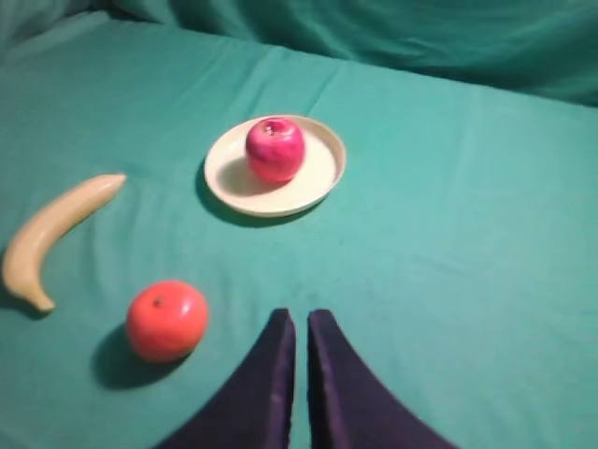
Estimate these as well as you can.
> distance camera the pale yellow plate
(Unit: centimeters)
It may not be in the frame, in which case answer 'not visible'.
Approximately 61.4 cm
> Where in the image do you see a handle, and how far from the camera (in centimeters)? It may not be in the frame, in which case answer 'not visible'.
not visible
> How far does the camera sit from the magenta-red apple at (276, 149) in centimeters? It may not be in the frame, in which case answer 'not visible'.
Approximately 54.9 cm
